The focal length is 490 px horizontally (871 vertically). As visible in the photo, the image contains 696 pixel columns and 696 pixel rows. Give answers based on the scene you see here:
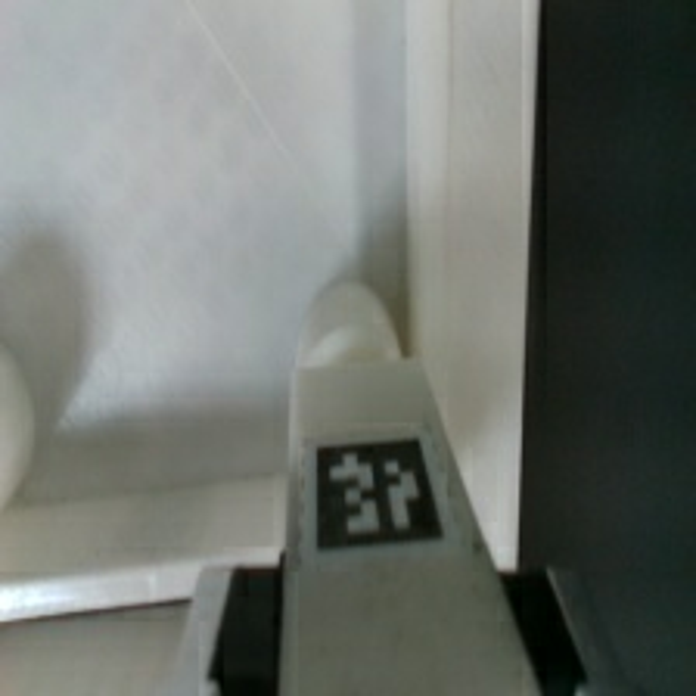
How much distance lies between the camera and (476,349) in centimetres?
13.0

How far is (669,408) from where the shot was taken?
0.541 feet

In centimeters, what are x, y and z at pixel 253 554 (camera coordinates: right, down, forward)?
(-3.0, 3.5, 14.5)

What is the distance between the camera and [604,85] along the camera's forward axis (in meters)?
0.145

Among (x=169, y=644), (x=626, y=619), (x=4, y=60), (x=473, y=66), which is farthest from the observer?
(x=626, y=619)

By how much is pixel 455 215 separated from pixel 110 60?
9.9cm

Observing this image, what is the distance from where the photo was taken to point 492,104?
11.9 cm

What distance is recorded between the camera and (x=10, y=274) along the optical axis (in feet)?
0.490

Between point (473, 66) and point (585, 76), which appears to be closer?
point (473, 66)

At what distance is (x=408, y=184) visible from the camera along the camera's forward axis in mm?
147

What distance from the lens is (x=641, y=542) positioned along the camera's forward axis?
17.4 cm

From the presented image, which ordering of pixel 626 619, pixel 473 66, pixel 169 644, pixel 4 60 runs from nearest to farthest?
pixel 473 66 < pixel 4 60 < pixel 169 644 < pixel 626 619

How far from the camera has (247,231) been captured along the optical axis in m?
0.149

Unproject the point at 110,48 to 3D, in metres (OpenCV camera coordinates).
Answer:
(-0.068, -0.047, 0.139)

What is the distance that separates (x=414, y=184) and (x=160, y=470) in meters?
0.098

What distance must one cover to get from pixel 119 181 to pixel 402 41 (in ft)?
0.282

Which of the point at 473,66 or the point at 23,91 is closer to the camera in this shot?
the point at 473,66

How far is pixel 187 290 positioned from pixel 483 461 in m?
0.093

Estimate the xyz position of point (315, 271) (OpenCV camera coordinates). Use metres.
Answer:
(-0.012, -0.012, 0.152)

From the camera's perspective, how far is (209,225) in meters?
0.149

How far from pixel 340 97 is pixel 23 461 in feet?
0.395

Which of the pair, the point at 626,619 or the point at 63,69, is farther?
the point at 626,619

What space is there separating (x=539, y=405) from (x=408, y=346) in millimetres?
47
